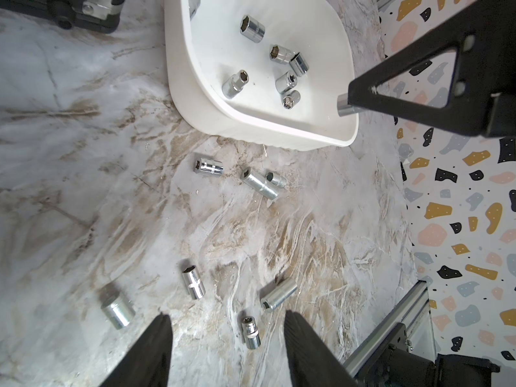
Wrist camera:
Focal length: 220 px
* **Cam view up-or-down from the tool axis for the chrome socket at <287, 81>:** up
* **fingertips → the short socket at <251, 28>:** 11 inches
* **planar gripper move to the small socket at <289, 100>:** 3 inches to the right, 3 inches up
* **the chrome socket at <287, 81> L/R of the jaws:** right
* **depth at the chrome socket at <287, 81>:** 11 inches
